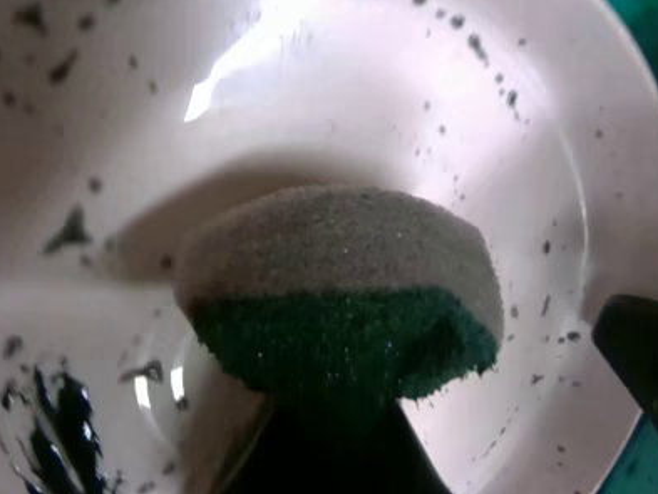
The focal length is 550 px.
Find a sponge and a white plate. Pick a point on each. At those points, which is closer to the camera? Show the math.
Sponge: at (337, 283), depth: about 7.8 cm
White plate: at (282, 69), depth: about 10.0 cm
Compare the depths: 7.8 < 10.0
Answer: sponge
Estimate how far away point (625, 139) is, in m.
0.127
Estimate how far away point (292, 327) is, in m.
0.076
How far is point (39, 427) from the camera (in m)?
0.102
